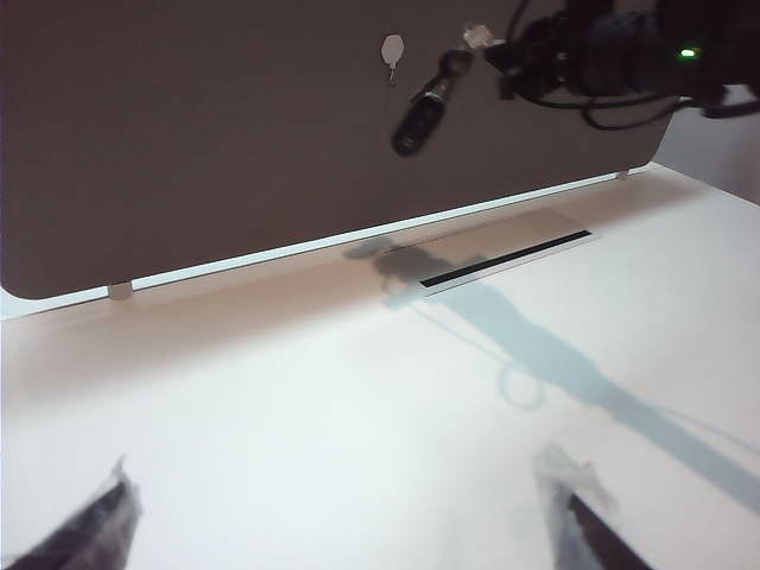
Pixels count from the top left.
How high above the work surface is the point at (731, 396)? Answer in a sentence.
It's 0 millimetres up.
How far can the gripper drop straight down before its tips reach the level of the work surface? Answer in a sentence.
The tips are 276 millimetres up.
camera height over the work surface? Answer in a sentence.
It's 360 millimetres up.
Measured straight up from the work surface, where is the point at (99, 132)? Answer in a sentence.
It's 183 millimetres up.
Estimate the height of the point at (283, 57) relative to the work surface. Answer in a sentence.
Its height is 243 millimetres.
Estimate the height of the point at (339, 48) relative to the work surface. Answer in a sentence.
Its height is 252 millimetres.
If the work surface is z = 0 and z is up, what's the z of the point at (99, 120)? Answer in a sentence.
It's 193 millimetres up.
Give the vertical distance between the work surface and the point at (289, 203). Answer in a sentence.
It's 80 millimetres up.
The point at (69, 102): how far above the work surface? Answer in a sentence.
Its height is 209 millimetres.
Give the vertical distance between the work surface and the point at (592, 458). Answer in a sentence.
It's 0 millimetres up.
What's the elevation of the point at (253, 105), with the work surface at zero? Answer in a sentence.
Its height is 198 millimetres.
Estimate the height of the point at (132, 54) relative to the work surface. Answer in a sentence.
Its height is 246 millimetres.
